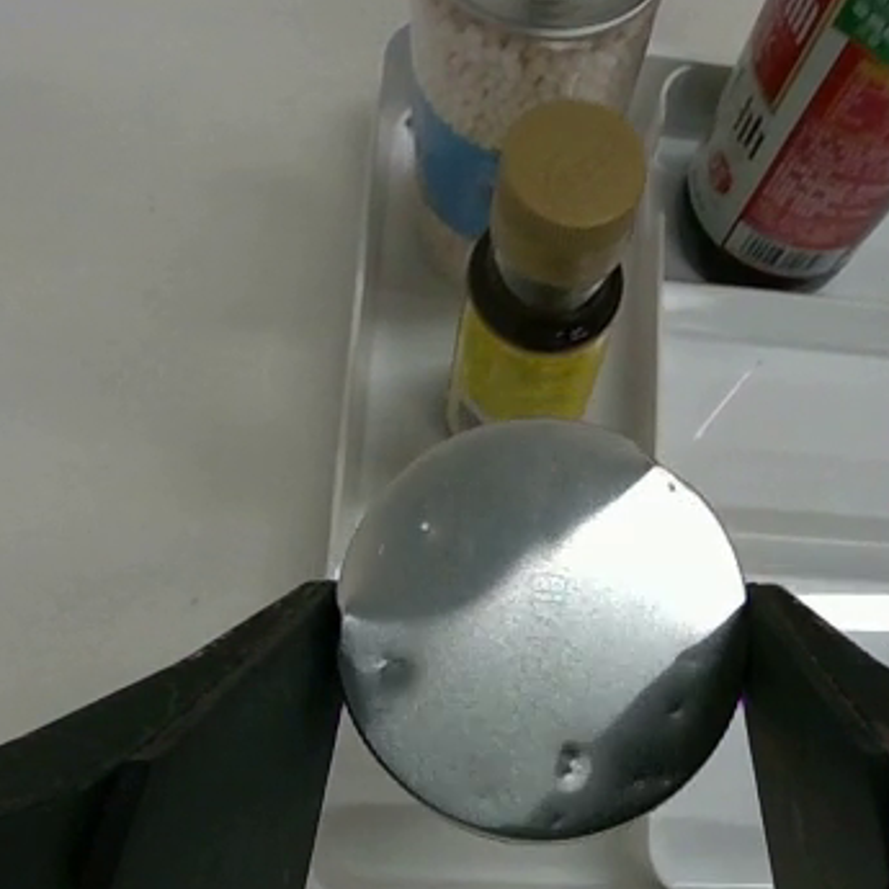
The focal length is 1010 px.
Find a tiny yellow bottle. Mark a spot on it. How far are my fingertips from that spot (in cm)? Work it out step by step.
Where the fingertips would meet: at (541, 608), depth ≈ 14.9 cm
Tiny yellow bottle: at (544, 274), depth ≈ 20.3 cm
Ahead = object depth - fingertip depth = 20.3 - 14.9 = 5.4 cm
Right of the fingertips ≈ -0.1 cm
Down from the fingertips ≈ -6.1 cm
Total distance = √(ahead² + right² + down²) = √(5.4² + (-0.1)² + (-6.1)²) = 8.1 cm
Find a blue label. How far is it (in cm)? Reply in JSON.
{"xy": [457, 171], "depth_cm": 27.2}
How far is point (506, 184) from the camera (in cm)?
18.9
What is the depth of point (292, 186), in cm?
34.6
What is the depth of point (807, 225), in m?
0.30
